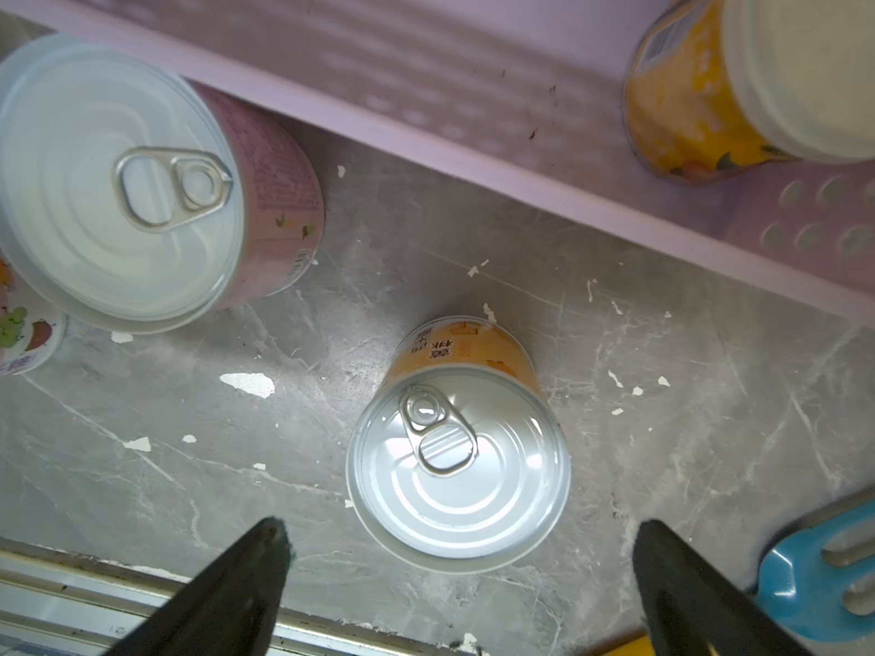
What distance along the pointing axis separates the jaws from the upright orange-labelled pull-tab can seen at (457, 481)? 1.2 in
